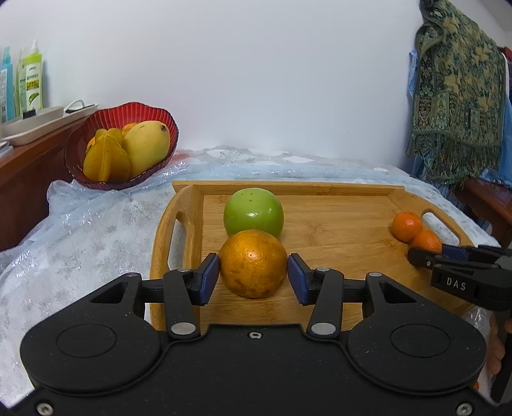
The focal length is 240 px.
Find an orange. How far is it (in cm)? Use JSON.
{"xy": [253, 257], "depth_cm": 14.1}
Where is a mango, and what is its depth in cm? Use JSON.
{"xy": [146, 143], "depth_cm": 33.4}
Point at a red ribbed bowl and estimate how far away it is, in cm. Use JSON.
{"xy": [123, 114], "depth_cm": 42.7}
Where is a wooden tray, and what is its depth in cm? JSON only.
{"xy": [336, 226], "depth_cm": 28.4}
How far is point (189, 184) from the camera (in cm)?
30.5
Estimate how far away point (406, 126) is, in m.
0.67
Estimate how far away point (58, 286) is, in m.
0.17
